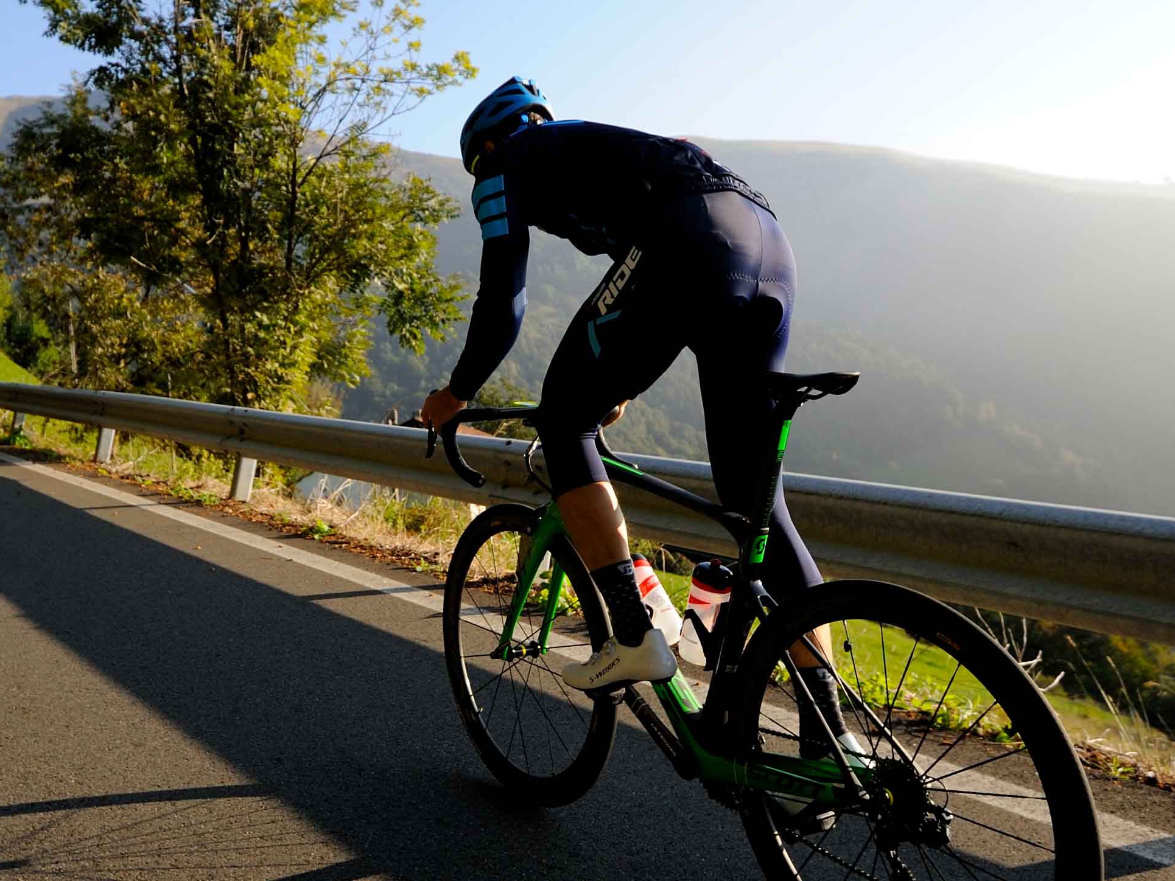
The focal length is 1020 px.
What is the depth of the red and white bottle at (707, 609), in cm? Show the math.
Edges: (715, 561), (694, 664)
Physical size ~ 23.0 cm
Size in the image = sqrt((715 - 694)**2 + (664 - 561)**2) = 105 px
Distance = focal length * physical size / size in the image = 1020 * 23.0 / 105 = 223.4 cm
